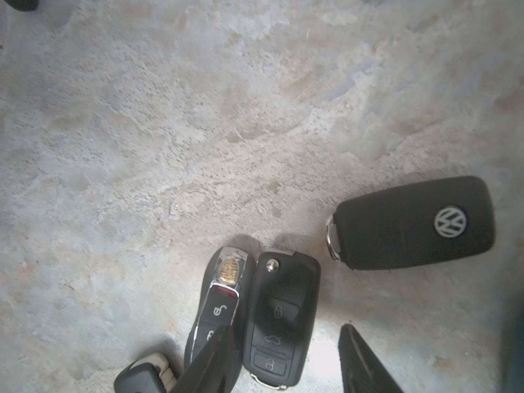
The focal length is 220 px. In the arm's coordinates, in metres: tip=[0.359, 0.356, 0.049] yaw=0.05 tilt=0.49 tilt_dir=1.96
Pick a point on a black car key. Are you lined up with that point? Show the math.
Black car key: pixel (284, 292)
Spot straight below the gripper: (293, 311)
Gap right in the picture ≈ -0.005 m
Gap up in the picture ≈ 0.008 m
Picture right, in the arm's axes = (cos(yaw), sin(yaw)) = (cos(0.05), sin(0.05)) = (0.999, 0.050)
Picture up, in the arm's axes = (-sin(yaw), cos(yaw)) = (-0.050, 0.999)
Move = gap right · picture right + gap up · picture up = -0.005 · (0.999, 0.050) + 0.008 · (-0.050, 0.999) = (-0.005, 0.008) m
New position = tip + move = (0.359, 0.356) + (-0.005, 0.008) = (0.354, 0.364) m
Length of the move = √((-0.005)² + 0.008²) = 0.009 m
Lined up (within 0.02 m)? 0.009 < 0.02, so yes
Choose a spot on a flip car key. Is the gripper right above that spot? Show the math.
Flip car key: pixel (423, 223)
Spot straight below the gripper: (293, 311)
Gap right in the picture ≈ 0.058 m
Gap up in the picture ≈ 0.044 m
Picture right, in the arm's axes = (cos(yaw), sin(yaw)) = (cos(0.05), sin(0.05)) = (0.999, 0.050)
Picture up, in the arm's axes = (-sin(yaw), cos(yaw)) = (-0.050, 0.999)
Move = gap right · picture right + gap up · picture up = 0.058 · (0.999, 0.050) + 0.044 · (-0.050, 0.999) = (0.056, 0.047) m
New position = tip + move = (0.359, 0.356) + (0.056, 0.047) = (0.415, 0.403) m
Length of the move = √(0.056² + 0.047²) = 0.073 m
Lined up (within 0.02 m)? 0.073 ≥ 0.02, so no
